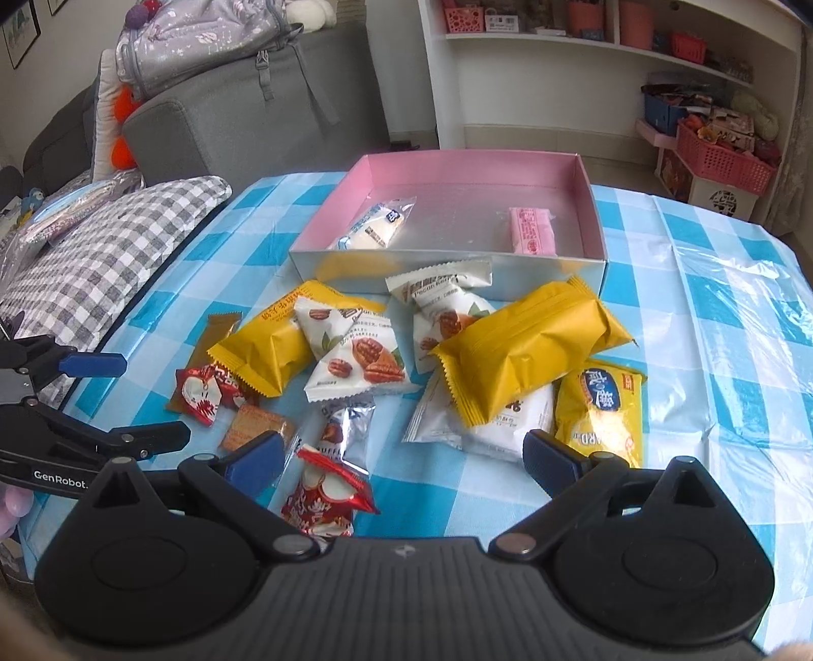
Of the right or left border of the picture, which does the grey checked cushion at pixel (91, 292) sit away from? right
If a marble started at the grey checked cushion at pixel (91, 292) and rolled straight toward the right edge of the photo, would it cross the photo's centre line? yes
